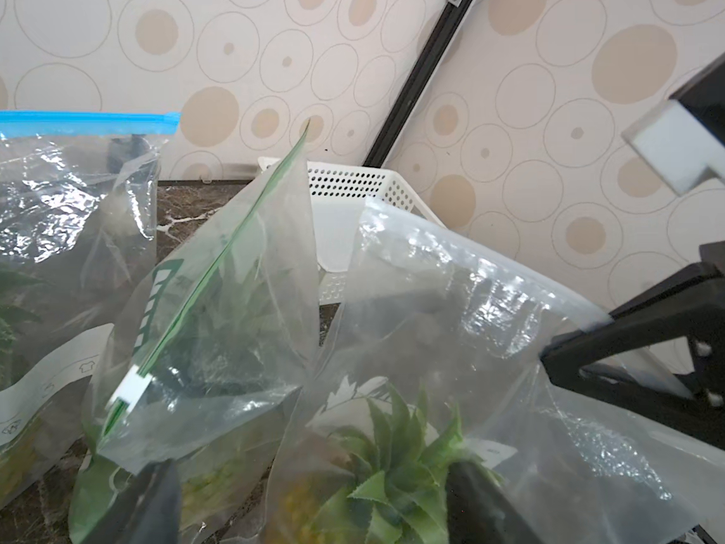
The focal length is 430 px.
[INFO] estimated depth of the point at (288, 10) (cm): 63.4
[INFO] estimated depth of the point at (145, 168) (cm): 24.9
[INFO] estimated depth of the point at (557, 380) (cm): 23.0
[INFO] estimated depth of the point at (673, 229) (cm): 68.5
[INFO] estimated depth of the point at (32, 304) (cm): 20.2
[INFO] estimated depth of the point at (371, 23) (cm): 75.3
